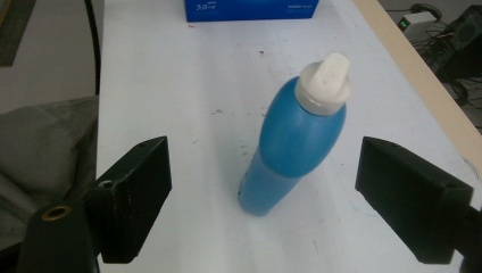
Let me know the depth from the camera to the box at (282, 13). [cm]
46.5
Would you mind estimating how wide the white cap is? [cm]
3.1
